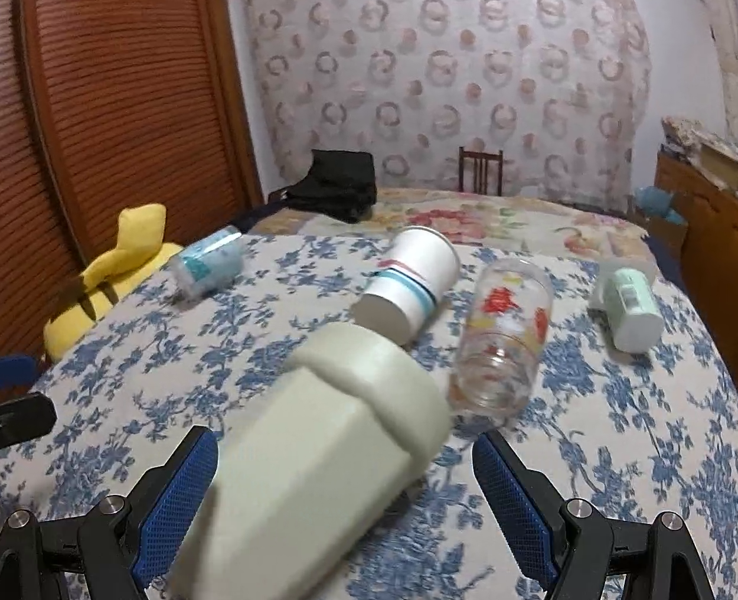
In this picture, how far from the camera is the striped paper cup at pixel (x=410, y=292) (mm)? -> 256
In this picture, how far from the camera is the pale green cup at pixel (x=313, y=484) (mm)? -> 117
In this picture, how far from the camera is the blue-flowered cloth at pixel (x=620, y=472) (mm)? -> 165
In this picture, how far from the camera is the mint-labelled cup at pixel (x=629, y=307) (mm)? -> 231
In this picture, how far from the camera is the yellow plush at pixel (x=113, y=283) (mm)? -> 606
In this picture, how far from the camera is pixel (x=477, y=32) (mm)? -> 1456
